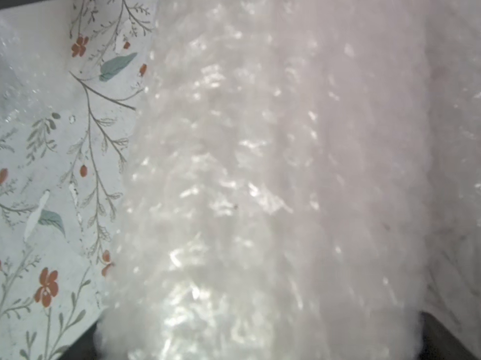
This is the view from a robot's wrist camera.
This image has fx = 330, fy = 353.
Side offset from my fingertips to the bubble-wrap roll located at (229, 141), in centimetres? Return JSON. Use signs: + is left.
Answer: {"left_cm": 0.9}
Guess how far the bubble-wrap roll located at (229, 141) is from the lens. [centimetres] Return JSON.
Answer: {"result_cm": 7.1}
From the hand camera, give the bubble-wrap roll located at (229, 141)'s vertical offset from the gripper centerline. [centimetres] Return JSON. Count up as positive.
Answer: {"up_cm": 5.7}
